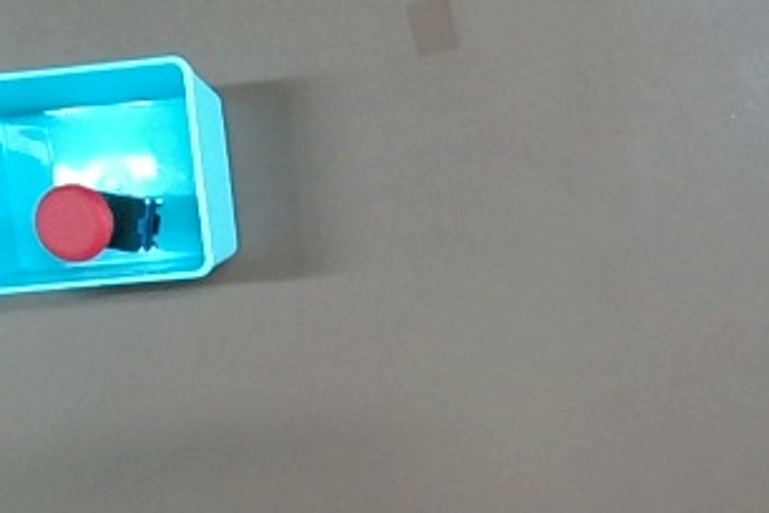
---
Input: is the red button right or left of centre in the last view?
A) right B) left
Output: B
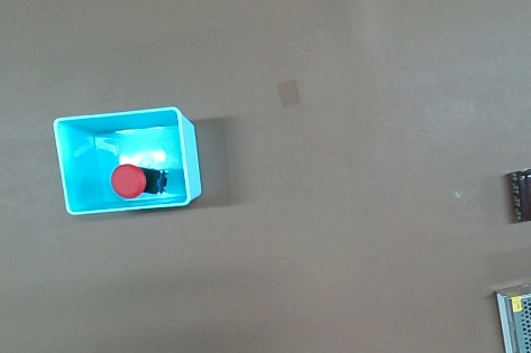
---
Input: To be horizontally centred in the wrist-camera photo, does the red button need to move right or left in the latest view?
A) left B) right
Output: B
